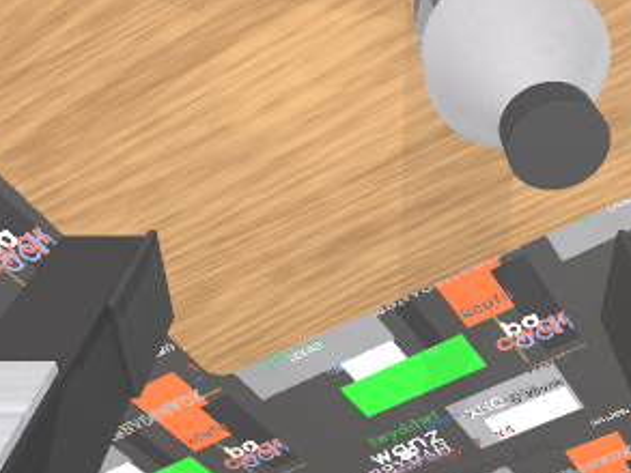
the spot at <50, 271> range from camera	3.9 in
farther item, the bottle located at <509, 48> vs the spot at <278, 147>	the spot at <278, 147>
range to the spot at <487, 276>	17.9 in
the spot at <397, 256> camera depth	17.7 in
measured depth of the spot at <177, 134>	15.7 in
